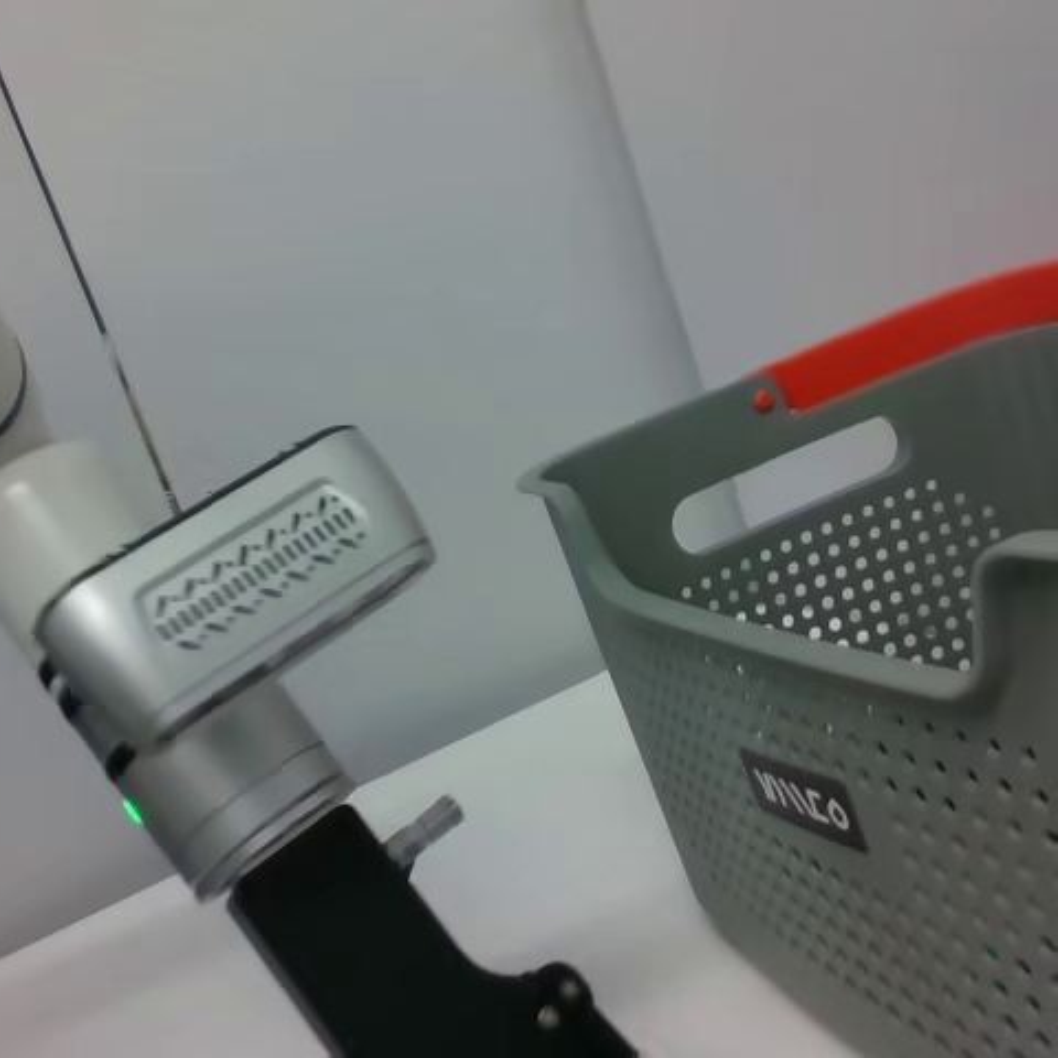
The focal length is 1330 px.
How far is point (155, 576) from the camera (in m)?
0.37
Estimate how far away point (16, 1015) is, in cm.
69.2
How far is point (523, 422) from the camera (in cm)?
87.1
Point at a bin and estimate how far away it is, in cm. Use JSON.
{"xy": [882, 662], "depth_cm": 32.1}
